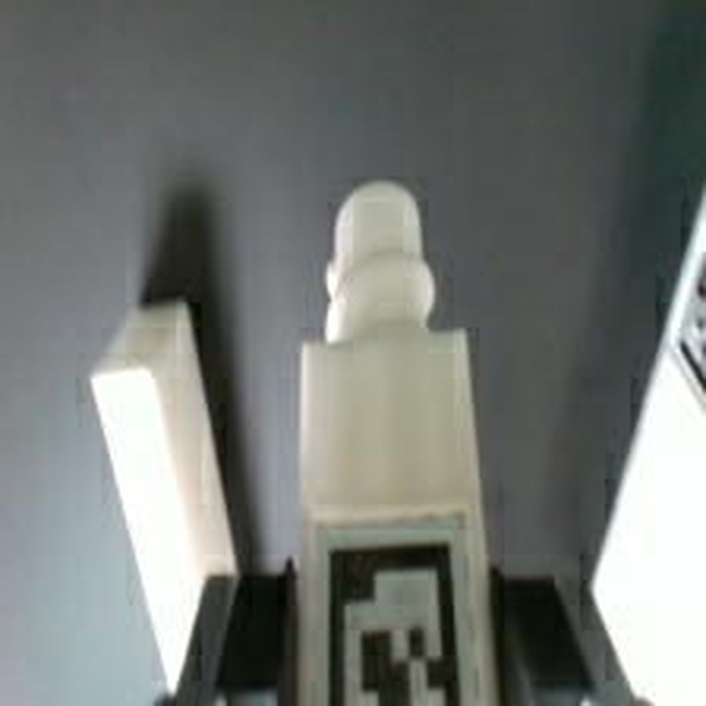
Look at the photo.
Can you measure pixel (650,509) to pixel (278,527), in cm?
Roughly 14.3 cm.
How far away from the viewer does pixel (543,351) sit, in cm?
Roughly 18.1 cm.
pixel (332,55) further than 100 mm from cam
Yes.
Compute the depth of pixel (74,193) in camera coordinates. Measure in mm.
Roughly 179 mm.
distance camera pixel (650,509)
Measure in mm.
Roughly 176 mm.
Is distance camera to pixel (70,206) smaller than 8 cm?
No.
